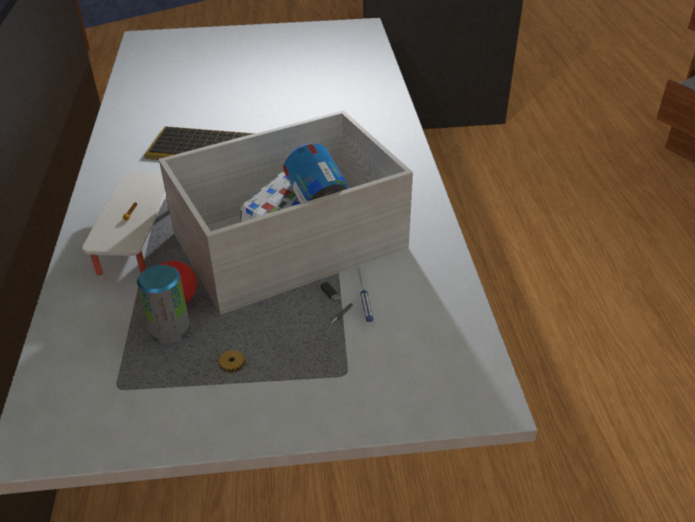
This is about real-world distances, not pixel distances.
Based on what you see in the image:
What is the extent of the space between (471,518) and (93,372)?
90.4 cm

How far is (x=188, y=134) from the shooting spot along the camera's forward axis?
168.3 centimetres

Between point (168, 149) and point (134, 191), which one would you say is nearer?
point (134, 191)

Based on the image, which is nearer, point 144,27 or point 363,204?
point 363,204

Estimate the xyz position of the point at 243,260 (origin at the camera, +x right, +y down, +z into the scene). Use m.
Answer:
(-0.172, -0.001, 1.196)

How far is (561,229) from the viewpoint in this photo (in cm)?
240.2

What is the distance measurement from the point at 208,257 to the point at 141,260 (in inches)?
7.15

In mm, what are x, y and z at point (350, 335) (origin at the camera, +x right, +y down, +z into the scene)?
(5, 124, 1201)

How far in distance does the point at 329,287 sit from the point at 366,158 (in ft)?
0.927

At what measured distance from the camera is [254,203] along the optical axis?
1.258 meters

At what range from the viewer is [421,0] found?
2.579m

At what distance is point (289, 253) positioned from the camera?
1.237 metres

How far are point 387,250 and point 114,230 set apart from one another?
1.639 feet

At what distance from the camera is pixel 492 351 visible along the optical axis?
1169 millimetres

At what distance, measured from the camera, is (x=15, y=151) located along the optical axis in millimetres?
1566

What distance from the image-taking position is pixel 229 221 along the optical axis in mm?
1441

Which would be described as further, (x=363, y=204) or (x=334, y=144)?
(x=334, y=144)
